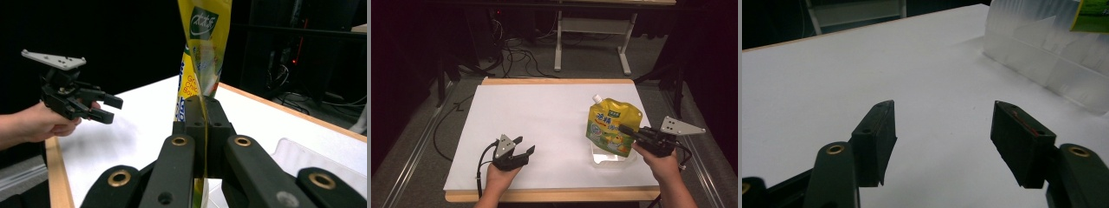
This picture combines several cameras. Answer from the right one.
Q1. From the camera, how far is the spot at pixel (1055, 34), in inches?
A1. 13.9 in

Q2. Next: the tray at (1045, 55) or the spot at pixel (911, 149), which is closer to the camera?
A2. The spot at pixel (911, 149)

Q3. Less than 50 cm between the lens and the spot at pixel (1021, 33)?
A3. Yes

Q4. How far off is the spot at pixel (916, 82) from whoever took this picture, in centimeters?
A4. 28.3 cm

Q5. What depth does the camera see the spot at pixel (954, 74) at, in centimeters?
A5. 30.2 cm

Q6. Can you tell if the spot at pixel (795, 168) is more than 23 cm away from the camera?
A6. No

